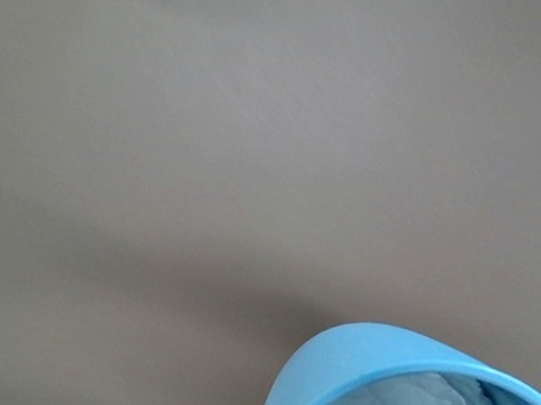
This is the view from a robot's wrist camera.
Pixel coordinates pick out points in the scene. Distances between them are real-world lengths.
> Any idea how far the spot at (148, 97) is from the spot at (400, 64)? No need to be exact.
167 millimeters
> Any idea how far the spot at (151, 261) is from the spot at (300, 221)? No need to be exact.
105 millimeters
> Any idea how far the spot at (157, 380) is from the spot at (187, 62)? No need to be exact.
218 millimeters
> Need to know the nearer one: the spot at (367, 404) or the spot at (300, 221).
The spot at (367, 404)
> I want to know how far the spot at (151, 261) is from the camera. No need to be exact.
367 millimeters
> Let me know the depth of the spot at (400, 64). No need to be exact.
355 millimeters
